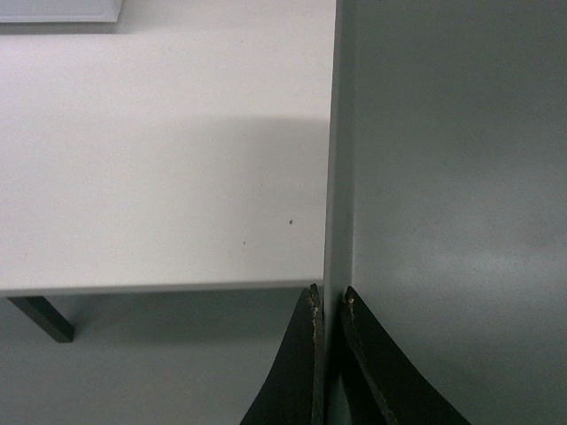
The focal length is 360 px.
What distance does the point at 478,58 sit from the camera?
0.431 ft

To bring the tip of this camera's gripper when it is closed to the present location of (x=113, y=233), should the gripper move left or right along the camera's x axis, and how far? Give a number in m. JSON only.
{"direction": "left", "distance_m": 0.135}

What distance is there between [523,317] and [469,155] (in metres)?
0.05

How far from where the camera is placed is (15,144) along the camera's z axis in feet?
0.93

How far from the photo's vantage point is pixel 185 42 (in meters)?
0.34

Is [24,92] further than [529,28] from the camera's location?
Yes

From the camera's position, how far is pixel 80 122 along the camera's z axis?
0.949 feet

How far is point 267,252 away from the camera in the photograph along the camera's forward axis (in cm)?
25.2

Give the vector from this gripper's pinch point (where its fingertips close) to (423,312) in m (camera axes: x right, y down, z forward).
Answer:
(0.029, 0.004, 0.004)

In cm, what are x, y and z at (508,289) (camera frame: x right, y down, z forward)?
(6.4, 2.1, 10.6)

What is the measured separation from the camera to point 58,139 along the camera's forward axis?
28.3 centimetres

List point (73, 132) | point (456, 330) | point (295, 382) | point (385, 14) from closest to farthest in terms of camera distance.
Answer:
point (295, 382)
point (456, 330)
point (385, 14)
point (73, 132)

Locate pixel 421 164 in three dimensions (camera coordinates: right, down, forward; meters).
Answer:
(0.041, -0.018, 0.116)

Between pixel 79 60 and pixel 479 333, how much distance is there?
1.209 feet

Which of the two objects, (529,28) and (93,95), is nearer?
(529,28)

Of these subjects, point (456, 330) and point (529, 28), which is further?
point (529, 28)

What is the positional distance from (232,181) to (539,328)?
218mm

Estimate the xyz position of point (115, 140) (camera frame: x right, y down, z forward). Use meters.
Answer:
(-0.139, -0.062, 0.283)

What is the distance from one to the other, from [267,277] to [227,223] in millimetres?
55

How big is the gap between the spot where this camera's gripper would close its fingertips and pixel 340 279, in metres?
0.008

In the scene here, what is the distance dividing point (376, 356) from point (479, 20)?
14.0 centimetres

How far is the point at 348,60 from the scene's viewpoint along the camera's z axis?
135 mm

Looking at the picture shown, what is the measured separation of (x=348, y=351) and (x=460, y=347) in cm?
4.0

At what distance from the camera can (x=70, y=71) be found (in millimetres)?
313

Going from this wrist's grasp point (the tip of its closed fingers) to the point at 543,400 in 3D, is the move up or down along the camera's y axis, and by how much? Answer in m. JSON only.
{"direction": "down", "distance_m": 0.031}

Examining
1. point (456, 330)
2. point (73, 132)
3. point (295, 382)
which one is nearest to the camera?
point (295, 382)

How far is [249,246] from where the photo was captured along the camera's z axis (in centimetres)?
26.1
